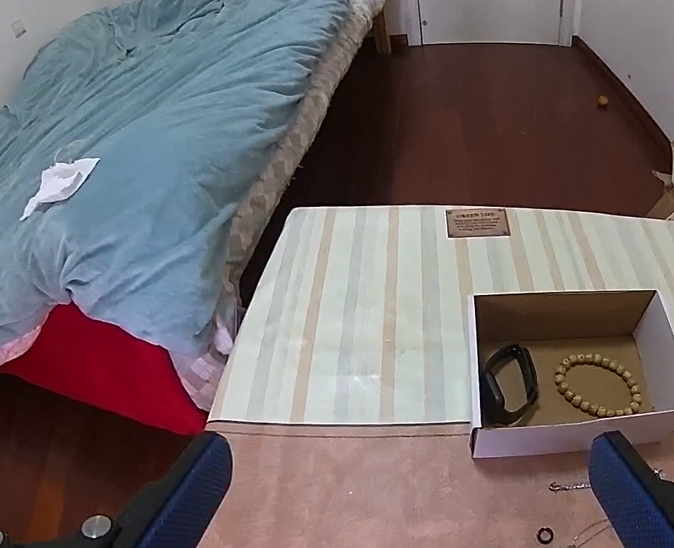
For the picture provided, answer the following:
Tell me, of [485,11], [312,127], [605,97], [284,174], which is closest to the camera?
[284,174]

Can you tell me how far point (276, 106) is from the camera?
25.93 inches

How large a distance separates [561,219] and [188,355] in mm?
477

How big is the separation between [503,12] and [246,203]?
6.824ft

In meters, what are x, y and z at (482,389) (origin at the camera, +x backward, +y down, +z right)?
(-0.328, 0.093, 0.115)

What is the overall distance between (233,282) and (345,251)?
169mm

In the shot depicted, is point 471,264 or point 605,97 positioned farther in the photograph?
point 605,97

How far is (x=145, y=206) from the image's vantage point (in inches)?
17.43

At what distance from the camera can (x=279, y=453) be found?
35.6cm

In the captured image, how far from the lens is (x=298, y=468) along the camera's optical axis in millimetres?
344

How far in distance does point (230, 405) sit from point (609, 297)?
0.359 m

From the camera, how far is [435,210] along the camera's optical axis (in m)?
0.524

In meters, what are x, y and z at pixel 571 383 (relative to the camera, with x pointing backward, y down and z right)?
(-0.335, 0.095, 0.204)

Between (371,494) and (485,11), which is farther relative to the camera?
(485,11)

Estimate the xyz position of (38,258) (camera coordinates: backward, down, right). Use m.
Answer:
(-0.419, -0.025, -0.349)

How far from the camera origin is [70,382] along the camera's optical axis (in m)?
0.685

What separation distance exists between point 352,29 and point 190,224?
1.031 m

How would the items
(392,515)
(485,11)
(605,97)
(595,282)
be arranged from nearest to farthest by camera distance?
1. (392,515)
2. (595,282)
3. (605,97)
4. (485,11)

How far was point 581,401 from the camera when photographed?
31.6 cm

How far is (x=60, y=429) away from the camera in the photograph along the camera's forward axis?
946mm

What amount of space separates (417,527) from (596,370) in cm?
21.1

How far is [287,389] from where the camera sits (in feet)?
1.308
